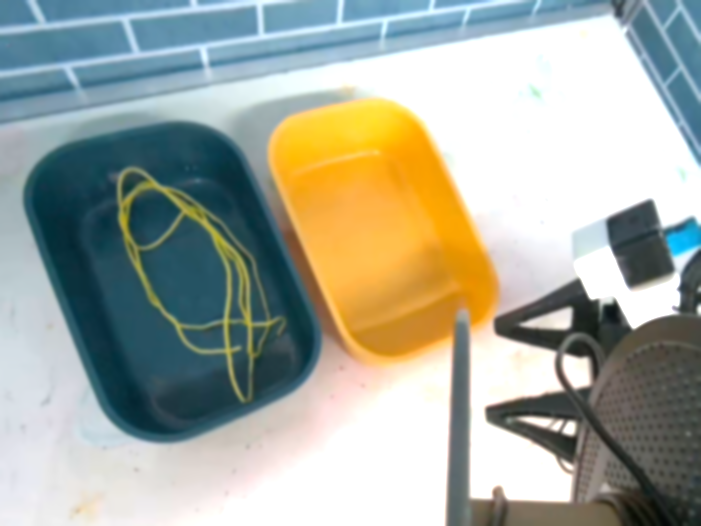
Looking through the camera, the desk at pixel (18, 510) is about 15.5 inches away.
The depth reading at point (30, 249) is 18.9 inches.
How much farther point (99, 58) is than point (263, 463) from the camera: 5.5 inches.
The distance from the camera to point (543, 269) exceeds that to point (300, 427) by 3.8 inches.
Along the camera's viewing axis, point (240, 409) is 14.6 inches out.
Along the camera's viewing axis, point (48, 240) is 16.6 inches out.
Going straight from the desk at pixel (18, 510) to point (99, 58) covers 15.5 inches.
